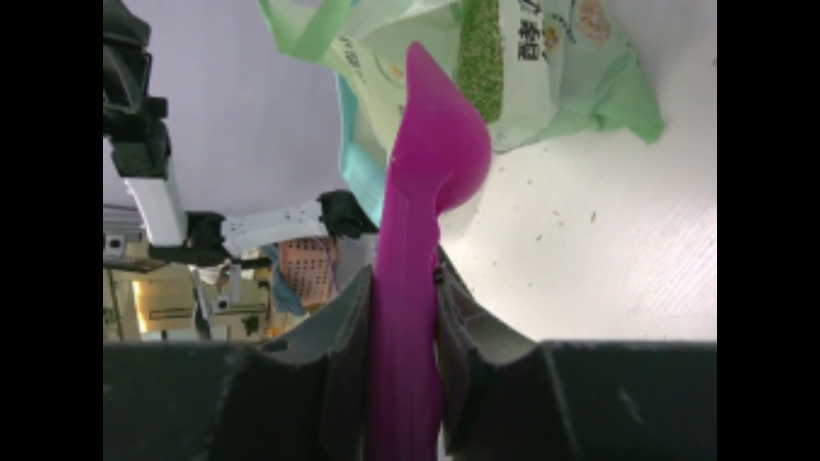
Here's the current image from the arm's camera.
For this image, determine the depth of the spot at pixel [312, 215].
71.4 cm

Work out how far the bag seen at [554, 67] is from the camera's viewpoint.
29.4 cm

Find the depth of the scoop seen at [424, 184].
15.0 cm

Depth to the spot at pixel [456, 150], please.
15.7 cm

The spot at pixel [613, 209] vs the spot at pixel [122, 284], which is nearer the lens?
the spot at pixel [613, 209]

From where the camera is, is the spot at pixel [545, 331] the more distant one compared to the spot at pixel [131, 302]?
no

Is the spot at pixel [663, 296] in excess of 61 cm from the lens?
no

